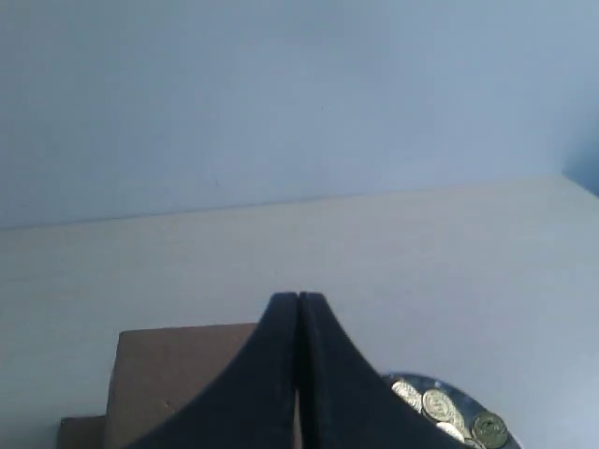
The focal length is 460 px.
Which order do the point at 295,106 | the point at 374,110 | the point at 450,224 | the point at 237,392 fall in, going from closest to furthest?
the point at 237,392
the point at 295,106
the point at 374,110
the point at 450,224

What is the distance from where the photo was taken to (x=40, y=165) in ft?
1.895

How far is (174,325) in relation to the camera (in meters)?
0.524

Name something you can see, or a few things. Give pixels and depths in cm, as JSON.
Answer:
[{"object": "box", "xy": [178, 374], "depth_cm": 35.0}]

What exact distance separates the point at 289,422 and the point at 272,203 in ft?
2.285

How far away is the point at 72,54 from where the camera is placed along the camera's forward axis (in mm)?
518

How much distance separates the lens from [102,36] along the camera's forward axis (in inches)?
20.40

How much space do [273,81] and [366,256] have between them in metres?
0.288

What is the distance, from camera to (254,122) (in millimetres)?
657

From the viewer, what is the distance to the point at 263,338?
3.56 inches

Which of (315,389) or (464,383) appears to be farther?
(464,383)

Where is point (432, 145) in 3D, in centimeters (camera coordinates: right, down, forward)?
(24.2, -10.4, 82.4)

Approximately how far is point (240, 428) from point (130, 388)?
0.312m

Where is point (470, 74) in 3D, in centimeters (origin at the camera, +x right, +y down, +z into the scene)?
(28.2, -21.2, 75.7)

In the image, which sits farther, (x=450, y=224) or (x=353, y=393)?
(x=450, y=224)

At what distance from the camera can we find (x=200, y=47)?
567 millimetres

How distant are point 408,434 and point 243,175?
0.655m

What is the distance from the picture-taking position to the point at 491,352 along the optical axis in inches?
22.55
